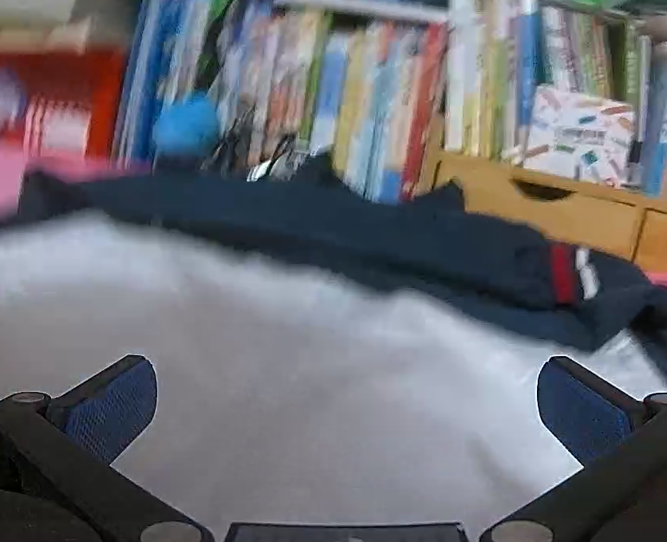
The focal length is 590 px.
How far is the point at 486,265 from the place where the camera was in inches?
15.97

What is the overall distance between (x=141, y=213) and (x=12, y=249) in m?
0.109

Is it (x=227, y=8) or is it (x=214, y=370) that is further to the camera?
(x=227, y=8)

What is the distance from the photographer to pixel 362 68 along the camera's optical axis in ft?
2.166

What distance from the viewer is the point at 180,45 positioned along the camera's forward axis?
638 mm

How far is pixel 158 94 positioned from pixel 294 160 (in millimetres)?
178

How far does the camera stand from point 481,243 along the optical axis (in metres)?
0.437

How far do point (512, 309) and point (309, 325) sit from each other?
0.492 feet

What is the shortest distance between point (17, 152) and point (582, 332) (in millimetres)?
637

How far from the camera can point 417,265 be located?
39.0 centimetres

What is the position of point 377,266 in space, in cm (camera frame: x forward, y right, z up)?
(39.0, 2.9, 0.3)

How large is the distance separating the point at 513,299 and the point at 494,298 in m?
0.014

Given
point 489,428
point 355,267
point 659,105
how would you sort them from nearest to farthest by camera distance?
point 489,428 < point 355,267 < point 659,105

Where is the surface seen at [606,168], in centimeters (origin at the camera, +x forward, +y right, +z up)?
(59.9, 29.7, 10.7)

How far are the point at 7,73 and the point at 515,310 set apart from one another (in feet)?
2.162

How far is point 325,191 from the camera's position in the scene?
0.510 meters

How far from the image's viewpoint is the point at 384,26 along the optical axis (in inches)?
25.19

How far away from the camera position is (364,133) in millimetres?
675

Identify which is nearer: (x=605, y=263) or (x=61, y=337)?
(x=61, y=337)

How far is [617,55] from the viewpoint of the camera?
2.056ft

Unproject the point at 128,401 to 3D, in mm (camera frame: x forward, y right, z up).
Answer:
(112, -40, -26)

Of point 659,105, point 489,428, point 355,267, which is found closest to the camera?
point 489,428

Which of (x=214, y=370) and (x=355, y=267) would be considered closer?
(x=214, y=370)
